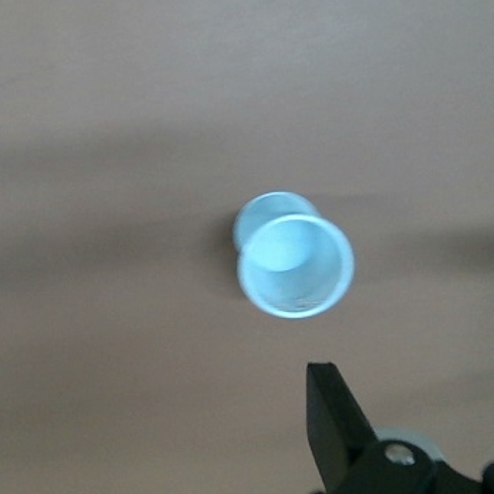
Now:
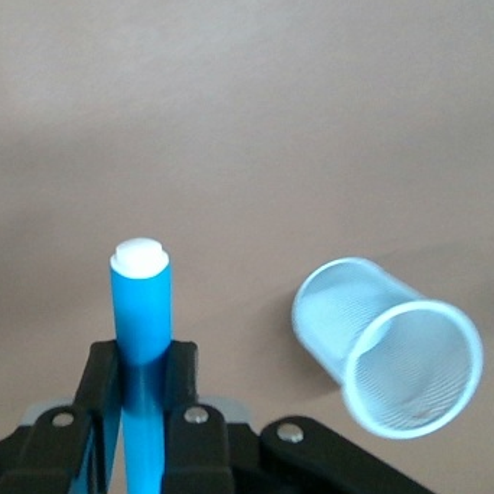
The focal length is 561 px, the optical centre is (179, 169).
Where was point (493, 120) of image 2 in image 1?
[422, 99]
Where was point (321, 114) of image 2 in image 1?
[275, 75]
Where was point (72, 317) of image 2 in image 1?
[70, 200]
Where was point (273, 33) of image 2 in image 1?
[244, 8]
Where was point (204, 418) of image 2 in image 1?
on the gripper
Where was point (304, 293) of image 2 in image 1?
[244, 213]
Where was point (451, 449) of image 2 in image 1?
[355, 365]
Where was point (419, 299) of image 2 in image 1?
[309, 215]
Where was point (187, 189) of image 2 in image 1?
[164, 118]
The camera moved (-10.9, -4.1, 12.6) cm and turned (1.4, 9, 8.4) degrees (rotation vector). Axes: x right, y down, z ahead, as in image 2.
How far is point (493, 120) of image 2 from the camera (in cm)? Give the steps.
Same point in image 1: (422, 99)
Lens distortion: small
Without the rotation = (422, 99) rotated by (-1.4, -9, -8.4) degrees = (312, 89)
Parallax in x = 312 - 493 = -181 px
Pixels from centre = 312 - 179 = 133 px
Depth = (focal length · move right - pixels from centre · move ahead) / parallax = (561 · (-10.9) - 133 · 12.6) / (-181) = (-6114.9 - 1675.8) / (-181) = -7790.7 / (-181) = 43.0 cm
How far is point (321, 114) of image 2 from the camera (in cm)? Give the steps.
Same point in image 1: (275, 75)
Lens distortion: small
Without the rotation = (275, 75) rotated by (-1.4, -9, -8.4) degrees = (173, 84)
Parallax in x = 173 - 321 = -148 px
Pixels from centre = 173 - 179 = -6 px
Depth = (focal length · move right - pixels from centre · move ahead) / parallax = (561 · (-10.9) - (-6) · 12.6) / (-148) = (-6114.9 - (-75.6)) / (-148) = -6039.3 / (-148) = 40.8 cm
